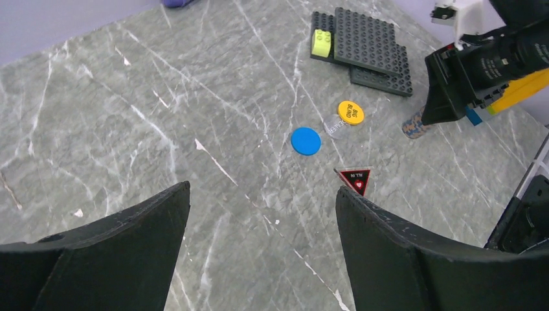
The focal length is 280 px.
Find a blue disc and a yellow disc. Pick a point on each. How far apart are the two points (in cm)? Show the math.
Blue disc: at (305, 138), depth ≈ 46.2 cm
Yellow disc: at (349, 110), depth ≈ 50.1 cm
Offset in the image plane ≈ 9.9 cm
Depth offset = 50.1 − 46.2 = 3.9 cm
Straight-line distance = √(offset in the image plane² + depth offset²) = √(9.9² + 3.9²) = 10.6 cm
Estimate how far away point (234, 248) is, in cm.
37.3
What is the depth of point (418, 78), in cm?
58.6
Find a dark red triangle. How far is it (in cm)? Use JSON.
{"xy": [355, 177], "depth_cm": 45.1}
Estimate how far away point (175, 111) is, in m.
0.440
